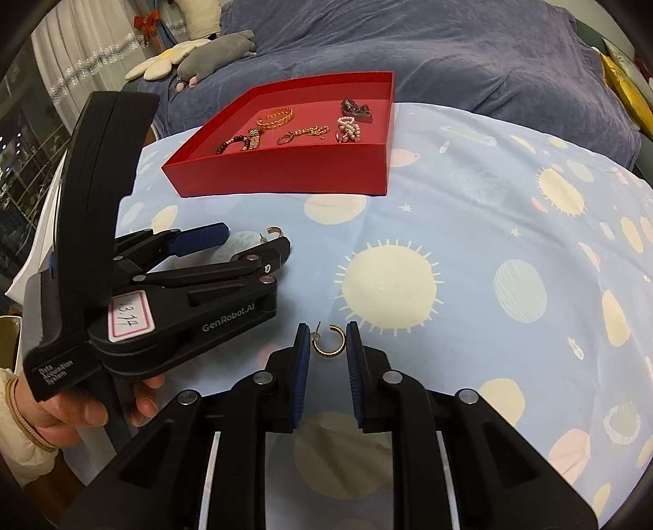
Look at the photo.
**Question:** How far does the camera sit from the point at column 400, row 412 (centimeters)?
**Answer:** 6.2

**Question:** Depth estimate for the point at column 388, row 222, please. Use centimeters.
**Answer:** 18.4

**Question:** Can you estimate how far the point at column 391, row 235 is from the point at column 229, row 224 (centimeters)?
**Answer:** 14.2

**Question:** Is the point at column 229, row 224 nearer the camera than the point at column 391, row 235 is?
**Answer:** no

